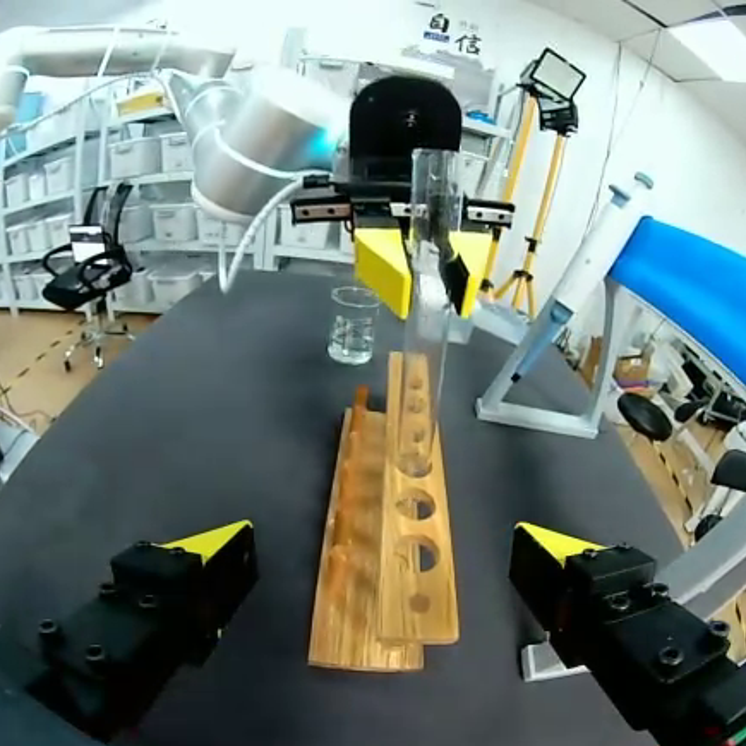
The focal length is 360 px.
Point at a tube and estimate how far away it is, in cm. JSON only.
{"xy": [438, 201], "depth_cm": 11.8}
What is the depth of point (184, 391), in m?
0.358
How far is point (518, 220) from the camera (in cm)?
202.9
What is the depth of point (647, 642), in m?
0.045
